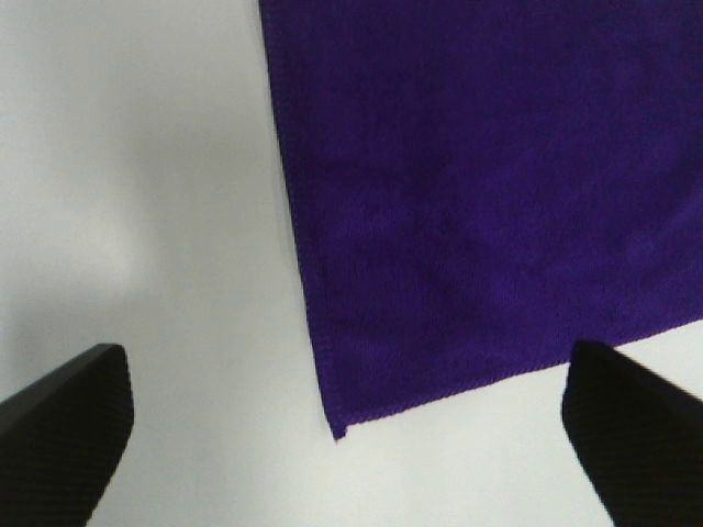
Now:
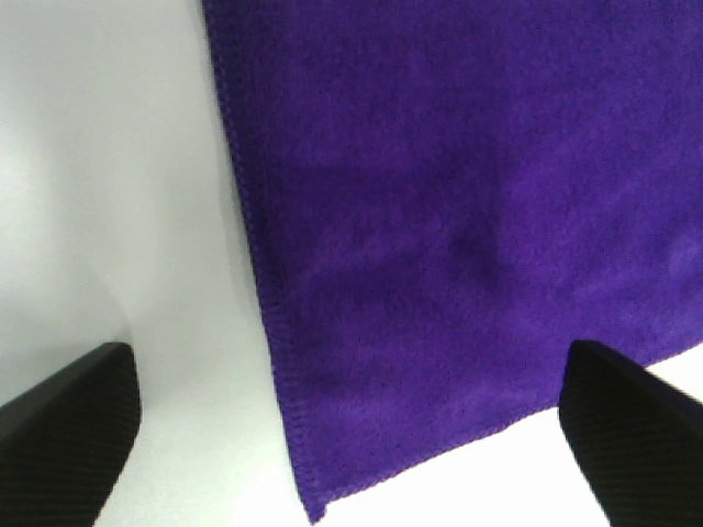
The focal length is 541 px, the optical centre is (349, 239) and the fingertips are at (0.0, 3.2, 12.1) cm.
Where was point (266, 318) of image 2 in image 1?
[302, 269]
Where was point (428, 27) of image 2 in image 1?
[418, 67]
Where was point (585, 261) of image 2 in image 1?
[552, 246]
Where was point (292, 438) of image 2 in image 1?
[320, 367]
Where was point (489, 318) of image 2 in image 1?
[474, 286]
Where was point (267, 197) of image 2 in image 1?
[304, 178]
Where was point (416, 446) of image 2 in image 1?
[418, 387]
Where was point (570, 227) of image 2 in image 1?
[537, 218]
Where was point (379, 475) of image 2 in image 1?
[389, 408]
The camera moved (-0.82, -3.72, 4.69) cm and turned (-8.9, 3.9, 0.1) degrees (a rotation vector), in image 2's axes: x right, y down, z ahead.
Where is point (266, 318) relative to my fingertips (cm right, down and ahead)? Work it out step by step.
In image 1: (302, 269)
Lens distortion: small
Corrected for the turn = (302, 269) rotated by (8.9, -3.9, -0.1) degrees = (264, 185)
Disparity in y = 185 - 318 = -133 px
Pixels from centre = 185 - 239 = -54 px
Depth = (focal length · move down - pixels from centre · move ahead) / disparity = (541 · (-3.72) - (-54) · 4.69) / (-133) = (-2012.52 - (-253.26)) / (-133) = -1759.26 / (-133) = 13.2 cm
Right of the camera = (x - centre x) · depth / focal length = (266 - 349) · 13.2 / 541 = -2.0 cm
Down from the camera = (y - centre y) · depth / focal length = (318 - 239) · 13.2 / 541 = 1.9 cm
Offset = (right, down, depth) - fingertips = (-2.0, 1.9, 13.2) - (0.0, 3.2, 12.1) = (-2.0, -1.3, 1.1) cm
Between the fingers? no
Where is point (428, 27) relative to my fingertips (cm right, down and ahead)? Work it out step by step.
In image 1: (418, 67)
Lens distortion: small
Corrected for the turn = (418, 67) rotated by (8.9, -3.9, -0.1) degrees = (384, -30)
Disparity in y = -30 - 27 = -57 px
Pixels from centre = -30 - 239 = -269 px
Depth = (focal length · move down - pixels from centre · move ahead) / disparity = (541 · (-3.72) - (-269) · 4.69) / (-57) = (-2012.52 - (-1261.61)) / (-57) = -750.91 / (-57) = 13.2 cm
Right of the camera = (x - centre x) · depth / focal length = (428 - 349) · 13.2 / 541 = 1.9 cm
Down from the camera = (y - centre y) · depth / focal length = (27 - 239) · 13.2 / 541 = -5.2 cm
Offset = (right, down, depth) - fingertips = (1.9, -5.2, 13.2) - (0.0, 3.2, 12.1) = (1.9, -8.4, 1.1) cm
Between the fingers? no
